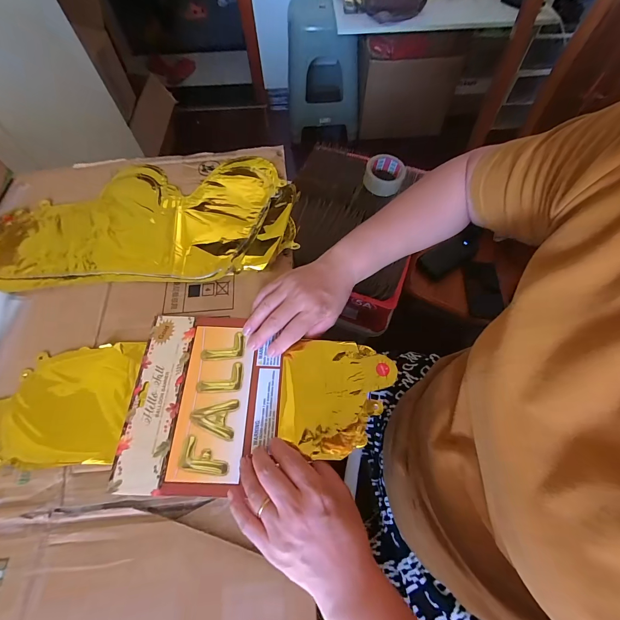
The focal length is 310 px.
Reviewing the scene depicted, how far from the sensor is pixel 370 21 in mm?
1341

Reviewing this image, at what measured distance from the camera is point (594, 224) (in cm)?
20.6

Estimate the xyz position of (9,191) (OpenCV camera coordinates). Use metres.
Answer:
(-0.504, -0.199, 0.516)

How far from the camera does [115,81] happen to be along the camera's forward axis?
1.211 meters

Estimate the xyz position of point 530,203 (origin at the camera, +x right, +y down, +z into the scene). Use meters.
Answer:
(0.197, -0.096, 0.276)

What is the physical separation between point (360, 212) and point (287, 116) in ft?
4.263

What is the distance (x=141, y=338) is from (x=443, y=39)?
1824mm

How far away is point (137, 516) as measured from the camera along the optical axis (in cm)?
29.7

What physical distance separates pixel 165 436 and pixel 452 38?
1948 mm

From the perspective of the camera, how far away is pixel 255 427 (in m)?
0.333

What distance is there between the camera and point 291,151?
185.9cm

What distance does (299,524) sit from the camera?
24.7 cm

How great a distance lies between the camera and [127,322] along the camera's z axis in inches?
15.22

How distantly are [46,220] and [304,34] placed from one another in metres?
1.430

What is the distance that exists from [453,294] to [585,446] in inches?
24.98

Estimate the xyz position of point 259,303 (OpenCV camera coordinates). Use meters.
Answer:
(-0.061, -0.008, 0.370)

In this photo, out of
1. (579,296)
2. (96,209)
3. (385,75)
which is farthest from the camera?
(385,75)

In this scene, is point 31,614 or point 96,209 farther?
point 96,209

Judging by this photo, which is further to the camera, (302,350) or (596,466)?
(302,350)

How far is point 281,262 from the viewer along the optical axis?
1.403 feet

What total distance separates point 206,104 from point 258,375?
248.6cm

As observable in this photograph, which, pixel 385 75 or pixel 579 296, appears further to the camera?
pixel 385 75

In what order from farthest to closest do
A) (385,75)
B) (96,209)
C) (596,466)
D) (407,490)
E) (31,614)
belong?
(385,75) → (96,209) → (407,490) → (31,614) → (596,466)
